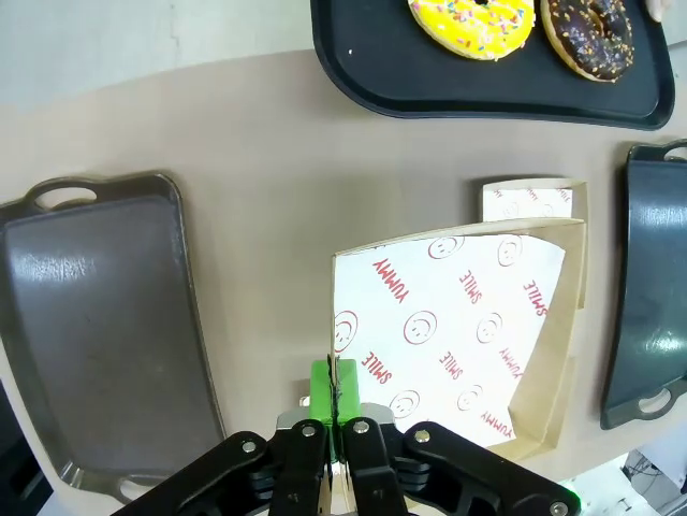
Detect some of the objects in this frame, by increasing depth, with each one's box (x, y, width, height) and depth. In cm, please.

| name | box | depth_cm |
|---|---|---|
| chocolate sprinkled donut | [542, 0, 92, 82] | 30.9 |
| yellow sprinkled donut | [409, 0, 127, 60] | 31.2 |
| black tray | [311, 0, 364, 130] | 33.5 |
| dark gray tray | [0, 174, 223, 329] | 36.9 |
| black tray | [601, 140, 86, 289] | 43.4 |

